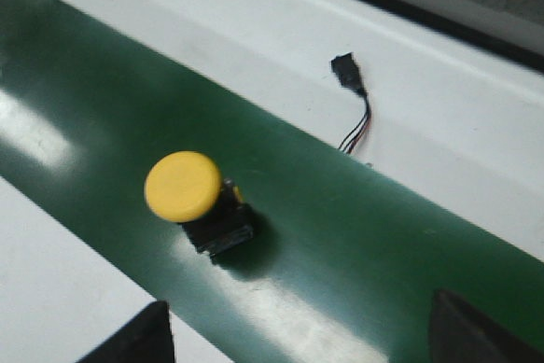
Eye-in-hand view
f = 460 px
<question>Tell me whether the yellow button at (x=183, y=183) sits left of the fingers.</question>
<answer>Yep</answer>
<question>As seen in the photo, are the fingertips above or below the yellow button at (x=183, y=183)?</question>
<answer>Below</answer>
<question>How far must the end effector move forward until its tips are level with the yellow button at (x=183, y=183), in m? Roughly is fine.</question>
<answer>0.10</answer>
